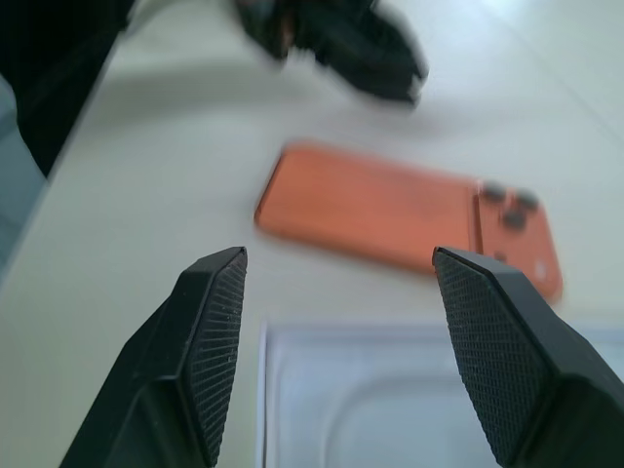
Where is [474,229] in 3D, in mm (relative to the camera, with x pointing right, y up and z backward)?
(94, 2, -215)

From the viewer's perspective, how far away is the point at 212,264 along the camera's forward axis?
8.1cm

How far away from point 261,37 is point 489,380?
0.653 ft

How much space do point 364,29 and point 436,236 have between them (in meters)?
0.112

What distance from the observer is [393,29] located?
184mm

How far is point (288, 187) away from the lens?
0.220m

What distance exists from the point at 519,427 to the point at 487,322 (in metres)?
0.018

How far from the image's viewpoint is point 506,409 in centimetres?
6.7

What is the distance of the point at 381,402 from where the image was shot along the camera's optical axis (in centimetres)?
15.2

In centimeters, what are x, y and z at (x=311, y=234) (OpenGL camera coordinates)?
(0.2, 0.0, -20.0)

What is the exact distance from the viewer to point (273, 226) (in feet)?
0.663

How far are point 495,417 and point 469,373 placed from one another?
0.012 m

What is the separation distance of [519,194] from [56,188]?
27.9 cm

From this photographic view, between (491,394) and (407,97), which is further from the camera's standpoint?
(407,97)

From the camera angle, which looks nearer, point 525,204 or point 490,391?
point 490,391

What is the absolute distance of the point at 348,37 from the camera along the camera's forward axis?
0.605 ft

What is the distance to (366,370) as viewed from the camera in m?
0.160

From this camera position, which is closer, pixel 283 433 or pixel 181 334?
pixel 181 334

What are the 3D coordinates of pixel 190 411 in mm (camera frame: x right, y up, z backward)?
(-18, -28, -61)

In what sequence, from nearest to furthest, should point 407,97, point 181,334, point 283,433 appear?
point 181,334
point 283,433
point 407,97

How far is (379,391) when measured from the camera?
0.508 feet

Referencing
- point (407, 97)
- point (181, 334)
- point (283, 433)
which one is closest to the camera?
point (181, 334)

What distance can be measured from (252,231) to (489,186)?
149 mm
